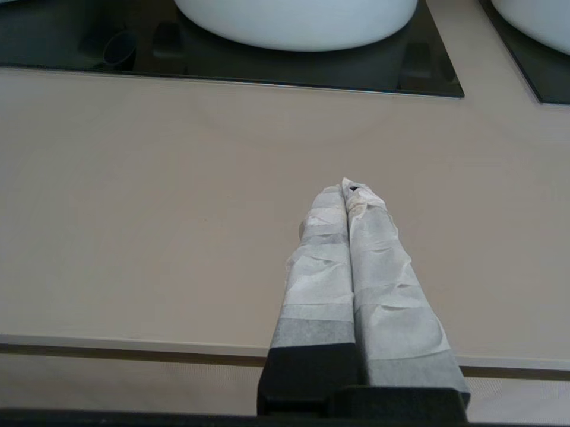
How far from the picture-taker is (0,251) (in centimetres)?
25.3

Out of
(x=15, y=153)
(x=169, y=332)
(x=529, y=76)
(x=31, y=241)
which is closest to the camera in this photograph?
(x=169, y=332)

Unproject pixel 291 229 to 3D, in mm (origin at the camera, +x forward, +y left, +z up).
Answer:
(261, -5, -11)

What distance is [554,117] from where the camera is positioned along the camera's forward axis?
340 millimetres

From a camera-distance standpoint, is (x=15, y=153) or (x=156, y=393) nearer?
(x=156, y=393)

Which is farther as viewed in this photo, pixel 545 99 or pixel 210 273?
pixel 545 99

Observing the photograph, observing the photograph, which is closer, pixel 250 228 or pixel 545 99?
pixel 250 228

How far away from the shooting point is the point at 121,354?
0.21 meters

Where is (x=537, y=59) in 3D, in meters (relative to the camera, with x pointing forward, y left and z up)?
(0.401, -0.281, 0.172)

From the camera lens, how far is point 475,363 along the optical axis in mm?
203

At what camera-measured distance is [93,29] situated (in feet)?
1.42

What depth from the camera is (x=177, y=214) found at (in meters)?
0.27

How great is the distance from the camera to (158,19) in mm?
448

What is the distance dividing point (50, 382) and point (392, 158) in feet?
0.89

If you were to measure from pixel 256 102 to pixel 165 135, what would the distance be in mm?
85

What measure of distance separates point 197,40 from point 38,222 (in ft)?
0.84

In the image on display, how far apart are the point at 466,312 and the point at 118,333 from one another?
0.657ft

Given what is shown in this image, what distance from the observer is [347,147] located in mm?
313

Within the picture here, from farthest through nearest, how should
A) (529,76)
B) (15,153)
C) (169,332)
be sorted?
1. (529,76)
2. (15,153)
3. (169,332)

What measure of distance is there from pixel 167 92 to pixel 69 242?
0.559 feet

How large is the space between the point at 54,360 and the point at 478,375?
231 mm

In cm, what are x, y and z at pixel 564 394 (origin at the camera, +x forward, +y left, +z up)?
(20.2, -15.9, -10.3)

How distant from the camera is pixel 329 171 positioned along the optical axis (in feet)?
0.97
